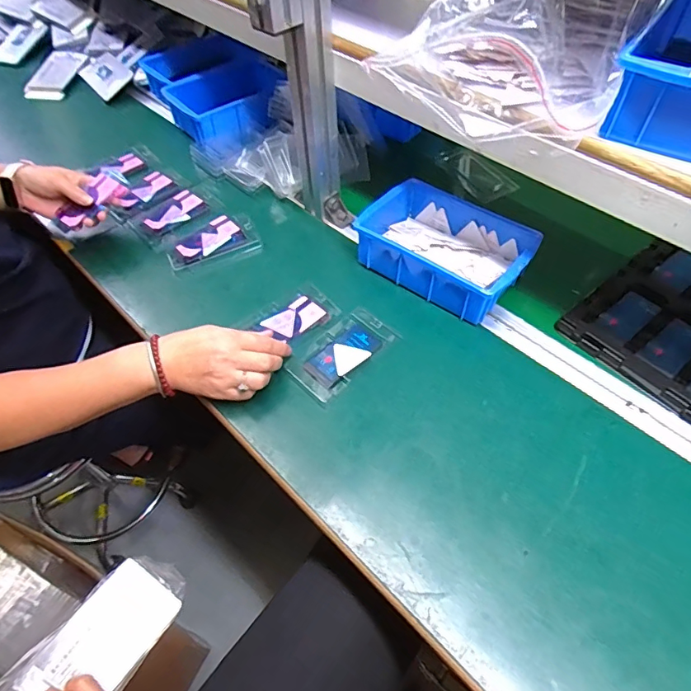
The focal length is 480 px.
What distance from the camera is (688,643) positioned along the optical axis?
0.383 m

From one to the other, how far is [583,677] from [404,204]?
0.553 meters

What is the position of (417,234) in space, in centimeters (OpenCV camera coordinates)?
(9.7, -14.9, 64.5)

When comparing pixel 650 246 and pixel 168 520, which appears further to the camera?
pixel 168 520

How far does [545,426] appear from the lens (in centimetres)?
49.1

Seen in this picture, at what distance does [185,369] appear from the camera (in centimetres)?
49.8

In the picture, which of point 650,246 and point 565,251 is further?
point 565,251

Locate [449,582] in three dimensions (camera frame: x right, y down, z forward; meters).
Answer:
(0.091, 0.206, 0.411)

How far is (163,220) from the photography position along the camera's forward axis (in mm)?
703

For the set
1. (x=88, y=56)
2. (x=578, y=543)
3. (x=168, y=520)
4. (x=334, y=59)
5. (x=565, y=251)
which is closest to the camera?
(x=578, y=543)

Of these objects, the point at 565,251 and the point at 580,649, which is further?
the point at 565,251

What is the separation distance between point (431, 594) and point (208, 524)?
95.8cm

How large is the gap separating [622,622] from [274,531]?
1022mm

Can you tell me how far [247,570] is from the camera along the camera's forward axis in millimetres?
1280

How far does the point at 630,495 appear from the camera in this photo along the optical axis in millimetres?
447

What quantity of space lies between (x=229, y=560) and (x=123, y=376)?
95.2 centimetres

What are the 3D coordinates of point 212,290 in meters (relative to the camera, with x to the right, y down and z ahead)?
(-0.176, -0.072, 0.628)

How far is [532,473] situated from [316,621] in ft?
0.845

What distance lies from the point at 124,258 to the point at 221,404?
1.026ft

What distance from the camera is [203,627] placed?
48.81 inches

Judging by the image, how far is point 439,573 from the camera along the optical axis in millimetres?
416

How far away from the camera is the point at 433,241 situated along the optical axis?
0.630 metres

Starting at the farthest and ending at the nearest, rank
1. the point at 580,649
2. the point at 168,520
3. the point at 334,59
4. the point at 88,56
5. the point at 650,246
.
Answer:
1. the point at 168,520
2. the point at 88,56
3. the point at 650,246
4. the point at 334,59
5. the point at 580,649
